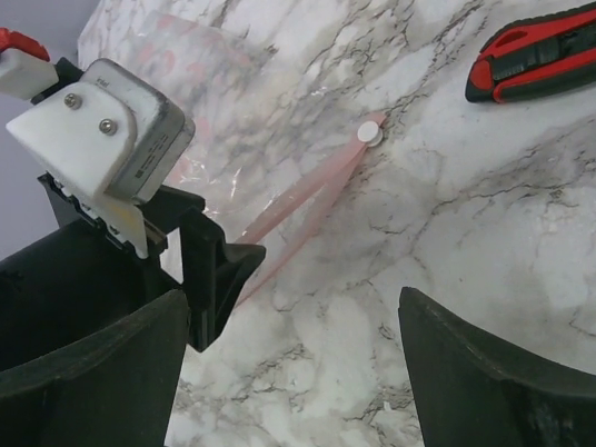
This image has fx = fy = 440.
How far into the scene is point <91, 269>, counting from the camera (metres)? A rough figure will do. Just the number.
0.20

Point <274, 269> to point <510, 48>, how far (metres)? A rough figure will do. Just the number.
0.25

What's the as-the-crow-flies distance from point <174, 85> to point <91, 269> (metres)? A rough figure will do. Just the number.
0.40

